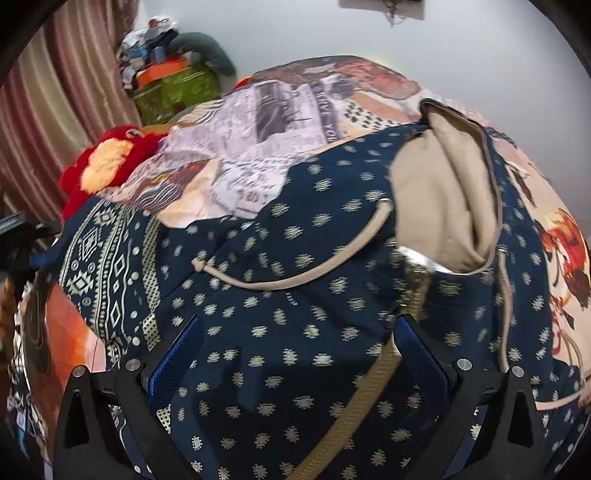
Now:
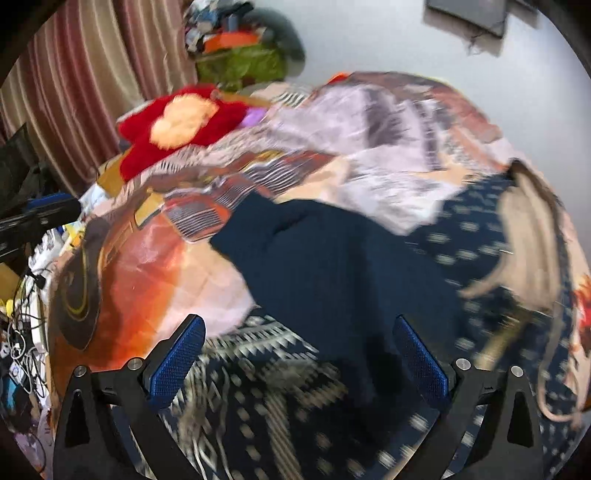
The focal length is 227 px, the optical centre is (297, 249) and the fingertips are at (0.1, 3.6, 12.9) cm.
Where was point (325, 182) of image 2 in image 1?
[201, 188]
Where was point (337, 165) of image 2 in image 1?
[208, 168]
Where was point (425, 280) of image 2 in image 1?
[267, 265]
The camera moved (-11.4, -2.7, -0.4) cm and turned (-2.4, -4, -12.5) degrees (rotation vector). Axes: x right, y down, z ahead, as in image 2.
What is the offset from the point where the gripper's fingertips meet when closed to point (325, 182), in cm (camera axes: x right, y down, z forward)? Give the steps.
In image 1: (201, 188)
Lens distortion: too large to triangulate
Depth by eye ≈ 25.8 cm
Right of the camera ≈ 3.3 cm
Down from the camera ≈ -7.9 cm
Offset = (right, down, depth) − fingertips = (3.3, -7.9, 25.8) − (0.1, 3.6, 12.9) = (3.2, -11.5, 12.9) cm
Would closing now pinch that exact spot? no
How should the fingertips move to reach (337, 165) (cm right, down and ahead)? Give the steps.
In image 1: (208, 168)
Lens distortion: too large to triangulate
Depth by eye ≈ 25.9 cm
Right of the camera ≈ 4.8 cm
Down from the camera ≈ -10.2 cm
Offset = (right, down, depth) − fingertips = (4.8, -10.2, 25.9) − (0.1, 3.6, 12.9) = (4.7, -13.8, 13.0) cm
Would closing now pinch that exact spot? no
